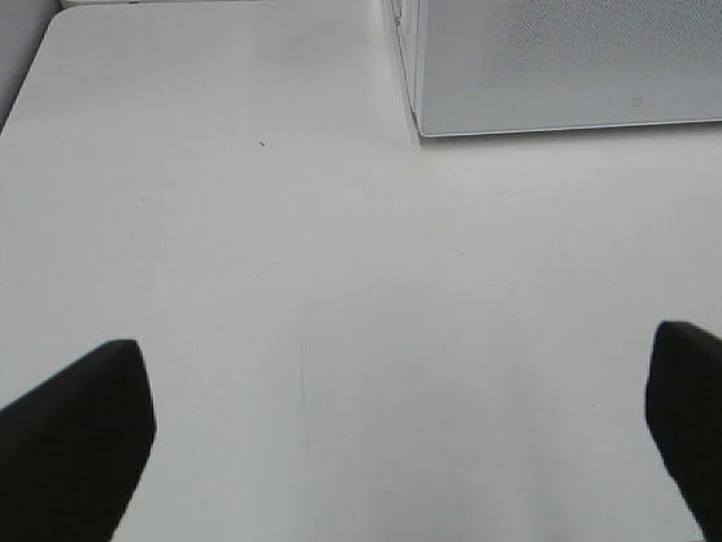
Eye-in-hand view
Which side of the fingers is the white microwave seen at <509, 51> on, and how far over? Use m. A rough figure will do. 0.08 meters right, more or less.
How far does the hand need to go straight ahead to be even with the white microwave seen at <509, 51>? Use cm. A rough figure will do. Approx. 39 centimeters.
